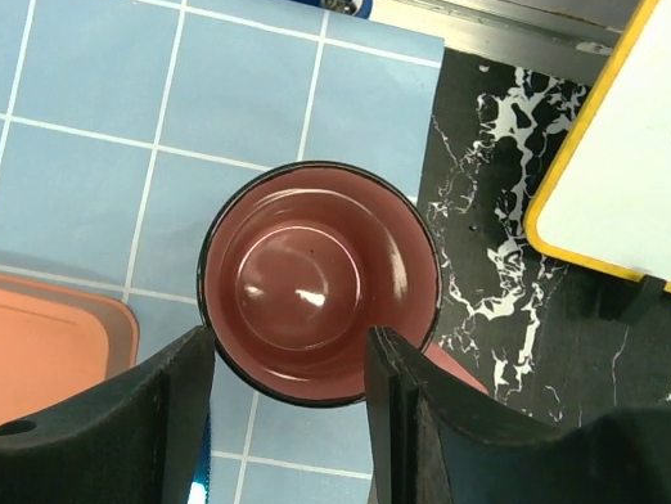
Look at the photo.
What's the distance from my viewpoint to the point at (269, 215)? Roughly is fine. Reply in plain English.
=> It's 196 mm away.
Tell me how far into the scene the point at (477, 44) sits, measured from the camera. Roughly is fine. Reply in plain English.
=> I'd estimate 329 mm.
distance camera the point at (442, 230)
Roughly is fine. Reply in plain English.
=> 308 mm from the camera.
How far off is the point at (327, 446) from whoever took this picture? Roughly is fine. Reply in plain English.
=> 287 mm, roughly.
